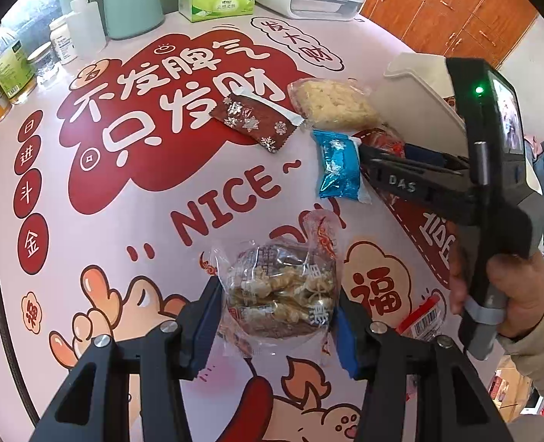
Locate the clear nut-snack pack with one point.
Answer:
(281, 293)

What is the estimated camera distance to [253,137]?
0.209 m

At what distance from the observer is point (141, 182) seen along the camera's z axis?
0.180 metres

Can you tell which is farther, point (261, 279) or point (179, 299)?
point (179, 299)

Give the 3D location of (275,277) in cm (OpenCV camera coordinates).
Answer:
(0.2, 2.4, 9.6)

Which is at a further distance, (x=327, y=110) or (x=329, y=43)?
(x=329, y=43)

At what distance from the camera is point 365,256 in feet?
0.628

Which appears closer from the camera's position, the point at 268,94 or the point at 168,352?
the point at 168,352

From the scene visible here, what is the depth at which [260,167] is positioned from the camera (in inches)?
8.04

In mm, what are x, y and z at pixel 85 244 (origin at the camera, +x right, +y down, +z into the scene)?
(-157, 20, 152)

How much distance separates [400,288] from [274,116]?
199mm

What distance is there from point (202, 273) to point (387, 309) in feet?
0.517

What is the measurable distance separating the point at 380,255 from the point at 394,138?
153 mm

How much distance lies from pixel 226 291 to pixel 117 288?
0.112m

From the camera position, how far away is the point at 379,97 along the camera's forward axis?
0.242m

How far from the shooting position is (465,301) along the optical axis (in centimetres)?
12.9

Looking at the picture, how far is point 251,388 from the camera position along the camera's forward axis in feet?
0.457

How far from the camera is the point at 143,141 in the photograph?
0.640 ft
